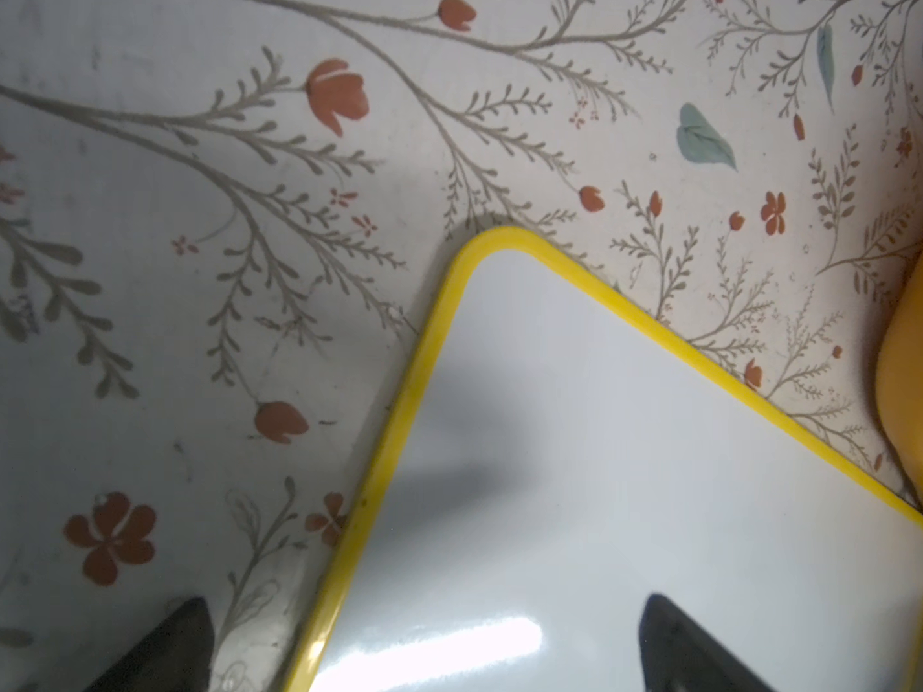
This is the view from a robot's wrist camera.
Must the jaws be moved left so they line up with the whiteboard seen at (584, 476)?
no

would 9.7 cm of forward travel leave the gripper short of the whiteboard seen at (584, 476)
no

